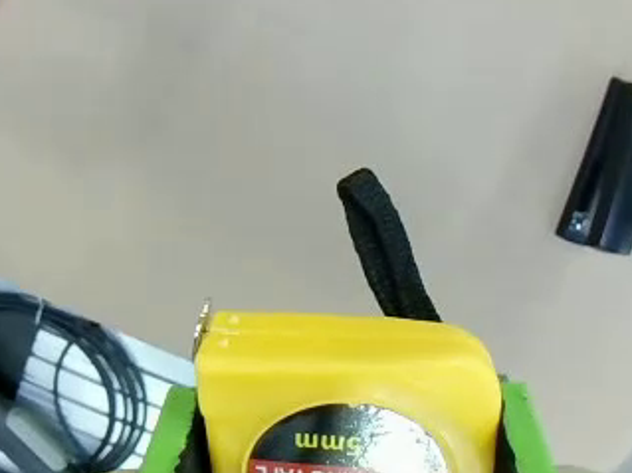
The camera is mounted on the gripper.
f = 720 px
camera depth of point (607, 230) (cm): 43.9
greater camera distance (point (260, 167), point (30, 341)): point (30, 341)
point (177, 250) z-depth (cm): 46.3
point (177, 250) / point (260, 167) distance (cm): 7.7
